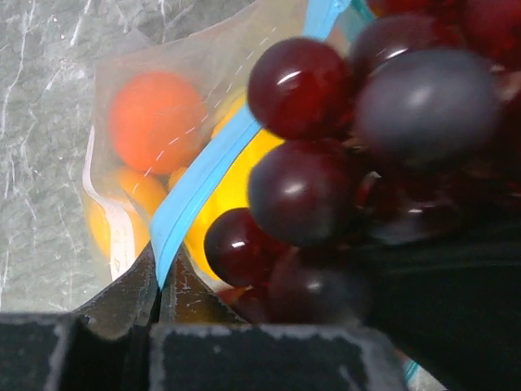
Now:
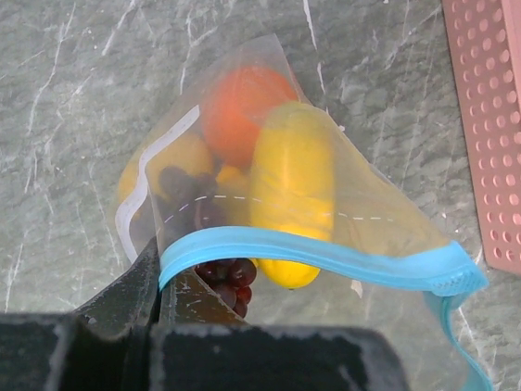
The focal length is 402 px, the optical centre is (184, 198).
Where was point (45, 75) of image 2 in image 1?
[13, 72]
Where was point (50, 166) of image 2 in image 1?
[28, 169]
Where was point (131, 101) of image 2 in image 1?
[105, 94]
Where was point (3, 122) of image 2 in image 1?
out of view
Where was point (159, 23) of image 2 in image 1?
[130, 5]
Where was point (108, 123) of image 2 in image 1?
[83, 120]
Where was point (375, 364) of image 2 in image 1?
on the gripper
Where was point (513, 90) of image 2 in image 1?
out of view
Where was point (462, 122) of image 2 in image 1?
hidden
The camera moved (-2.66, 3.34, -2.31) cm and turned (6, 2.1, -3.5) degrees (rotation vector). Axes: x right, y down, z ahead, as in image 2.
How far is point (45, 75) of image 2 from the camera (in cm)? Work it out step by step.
In image 1: (13, 72)
Lens distortion: small
With the camera's turn undone = (13, 72) rotated by (-6, -2.1, 3.5) degrees = (7, 105)
Shift in x = 7 - 45 = -38 px
Pixels from centre = 7 - 184 = -177 px
Depth = (focal length * move right - pixels from centre * move ahead) / shift = (402 * (-2.66) - (-177) * (-2.31)) / (-38) = (-1069.32 - 408.87) / (-38) = -1478.19 / (-38) = 38.9 cm
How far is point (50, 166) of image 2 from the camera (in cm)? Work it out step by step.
In image 1: (28, 169)
Lens distortion: small
With the camera's turn undone = (28, 169) rotated by (-6, -2.1, 3.5) degrees = (12, 201)
Shift in x = 12 - 50 = -38 px
Pixels from centre = 12 - 184 = -172 px
Depth = (focal length * move right - pixels from centre * move ahead) / shift = (402 * (-2.66) - (-172) * (-2.31)) / (-38) = (-1069.32 - 397.32) / (-38) = -1466.64 / (-38) = 38.6 cm
